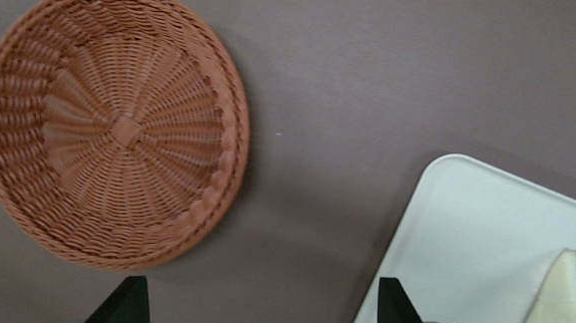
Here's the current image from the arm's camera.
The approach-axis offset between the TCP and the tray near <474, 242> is 9.1 in.
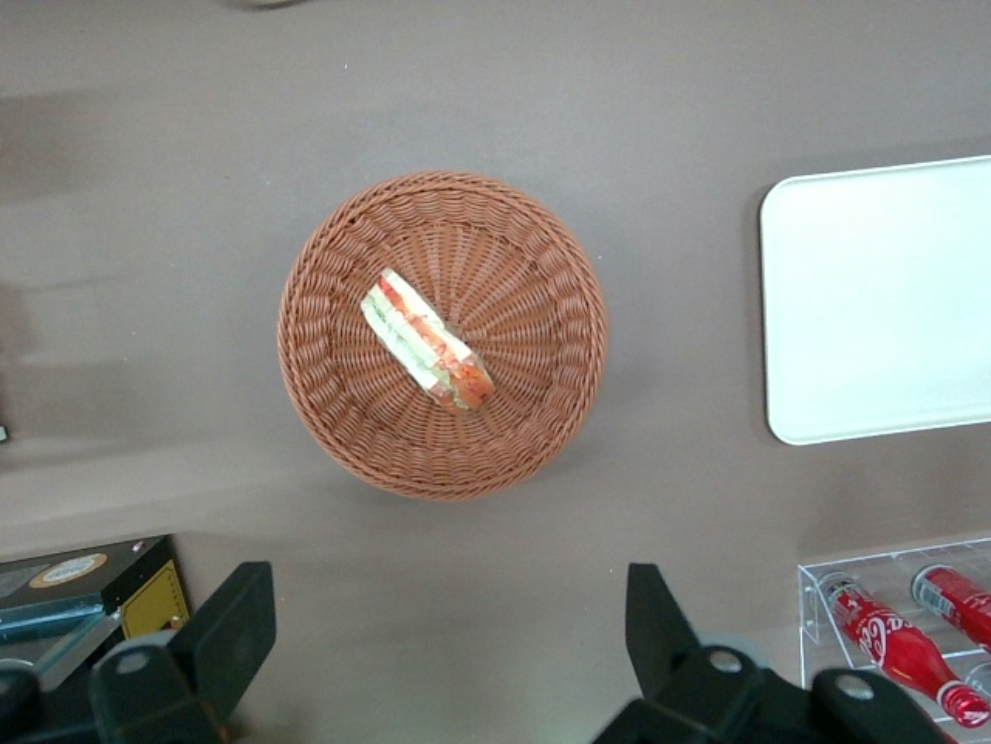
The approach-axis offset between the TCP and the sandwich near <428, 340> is 12.9 in.
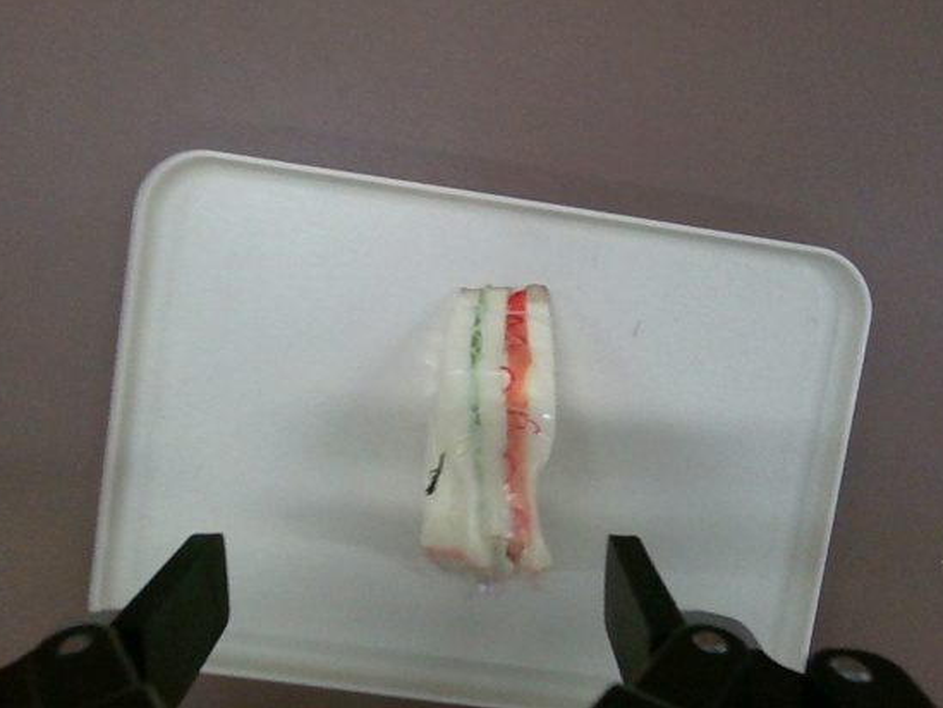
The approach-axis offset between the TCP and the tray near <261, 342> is 7.3 in.
